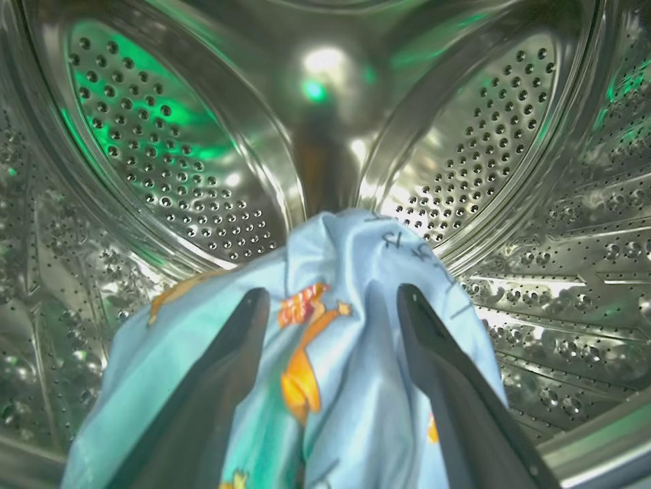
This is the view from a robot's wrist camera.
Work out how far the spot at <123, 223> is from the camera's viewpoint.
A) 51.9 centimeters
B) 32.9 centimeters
B

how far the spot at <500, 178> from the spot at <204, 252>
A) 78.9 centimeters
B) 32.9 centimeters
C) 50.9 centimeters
B

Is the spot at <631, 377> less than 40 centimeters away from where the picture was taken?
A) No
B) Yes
B

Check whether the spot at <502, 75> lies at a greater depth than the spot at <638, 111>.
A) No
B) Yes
B

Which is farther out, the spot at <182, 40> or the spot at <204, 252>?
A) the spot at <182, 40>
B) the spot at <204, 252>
B

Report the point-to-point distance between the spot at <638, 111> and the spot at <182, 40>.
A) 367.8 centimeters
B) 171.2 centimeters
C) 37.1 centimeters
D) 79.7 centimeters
C

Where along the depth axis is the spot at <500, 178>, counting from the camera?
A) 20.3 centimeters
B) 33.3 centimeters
B

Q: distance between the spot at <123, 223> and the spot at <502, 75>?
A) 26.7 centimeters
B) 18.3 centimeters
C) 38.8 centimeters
C

